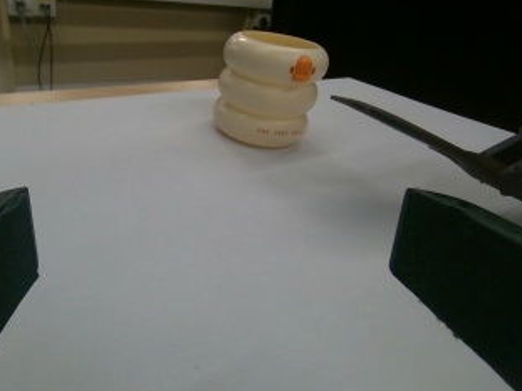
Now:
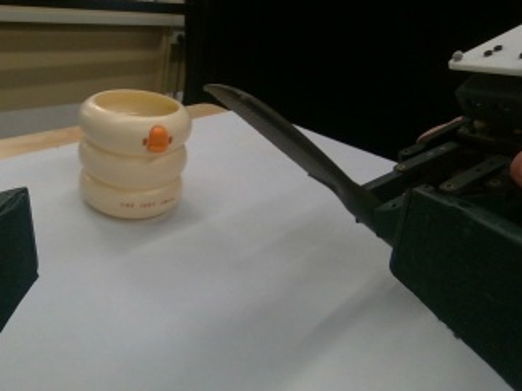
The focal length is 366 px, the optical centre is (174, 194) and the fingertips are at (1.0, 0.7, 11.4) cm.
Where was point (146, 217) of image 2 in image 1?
[275, 147]
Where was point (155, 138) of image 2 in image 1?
[301, 67]
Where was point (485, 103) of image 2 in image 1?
out of view
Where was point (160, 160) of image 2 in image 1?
[297, 92]
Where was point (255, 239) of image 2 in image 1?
[378, 175]
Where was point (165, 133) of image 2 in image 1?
[310, 63]
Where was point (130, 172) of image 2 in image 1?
[269, 99]
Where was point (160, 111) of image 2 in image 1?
[302, 46]
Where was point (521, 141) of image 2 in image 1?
out of view
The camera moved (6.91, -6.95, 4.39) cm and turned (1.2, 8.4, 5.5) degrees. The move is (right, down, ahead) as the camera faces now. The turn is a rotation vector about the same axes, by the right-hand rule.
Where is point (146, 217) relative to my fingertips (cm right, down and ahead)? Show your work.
In image 1: (275, 147)
Lens distortion: small
With the camera's turn undone = (275, 147) rotated by (-1.2, -8.4, -5.5) degrees = (215, 149)
Disparity in x = 215 - 146 = 69 px
Pixels from centre = 215 - 174 = 41 px
Depth = (focal length · move right - pixels from centre · move ahead) / disparity = (366 · 6.91 - 41 · 4.39) / 69 = (2529.06 - 179.99) / 69 = 2349.07 / 69 = 34.0 cm
Right of the camera = (x - centre x) · depth / focal length = (146 - 174) · 34.0 / 366 = -2.6 cm
Down from the camera = (y - centre y) · depth / focal length = (217 - 194) · 34.0 / 366 = 2.1 cm
From the fingertips = (right, down, depth) - fingertips = (-2.6, 2.1, 34.0) - (1.0, 0.7, 11.4) = (-3.6, 1.4, 22.6) cm
Is that point where the fingertips would close? no
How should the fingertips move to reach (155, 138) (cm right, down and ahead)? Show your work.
In image 1: (301, 67)
Lens distortion: small
With the camera's turn undone = (301, 67) rotated by (-1.2, -8.4, -5.5) degrees = (231, 71)
Disparity in x = 231 - 155 = 76 px
Pixels from centre = 231 - 174 = 57 px
Depth = (focal length · move right - pixels from centre · move ahead) / disparity = (366 · 6.91 - 57 · 4.39) / 76 = (2529.06 - 250.23) / 76 = 2278.83 / 76 = 30.0 cm
Right of the camera = (x - centre x) · depth / focal length = (155 - 174) · 30.0 / 366 = -1.6 cm
Down from the camera = (y - centre y) · depth / focal length = (138 - 194) · 30.0 / 366 = -4.6 cm
From the fingertips = (right, down, depth) - fingertips = (-1.6, -4.6, 30.0) - (1.0, 0.7, 11.4) = (-2.6, -5.3, 18.6) cm
Is that point where the fingertips would close? no
